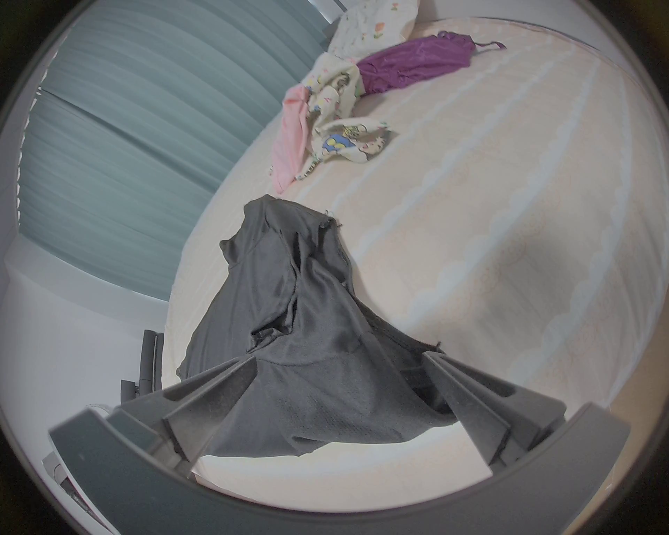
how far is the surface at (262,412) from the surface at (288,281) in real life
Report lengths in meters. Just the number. 0.157
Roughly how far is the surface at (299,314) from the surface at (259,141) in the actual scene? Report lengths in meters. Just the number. 1.010
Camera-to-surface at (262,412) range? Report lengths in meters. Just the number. 0.161
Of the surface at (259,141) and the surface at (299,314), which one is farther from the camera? surface at (259,141)
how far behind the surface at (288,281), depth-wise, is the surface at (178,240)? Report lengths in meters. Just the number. 1.282
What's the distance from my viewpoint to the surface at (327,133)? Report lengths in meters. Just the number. 0.224
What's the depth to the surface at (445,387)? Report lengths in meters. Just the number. 0.064
